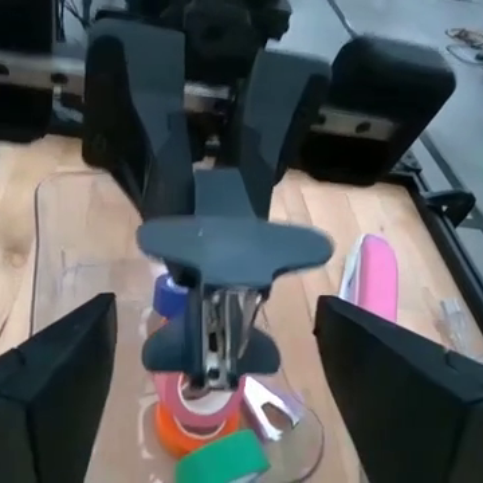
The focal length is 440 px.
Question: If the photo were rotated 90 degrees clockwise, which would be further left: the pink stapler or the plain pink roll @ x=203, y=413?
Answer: the plain pink roll

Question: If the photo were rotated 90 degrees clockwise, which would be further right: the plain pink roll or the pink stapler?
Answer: the pink stapler

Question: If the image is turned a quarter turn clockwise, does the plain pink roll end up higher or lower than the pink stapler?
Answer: higher

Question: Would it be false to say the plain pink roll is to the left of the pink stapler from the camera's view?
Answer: no

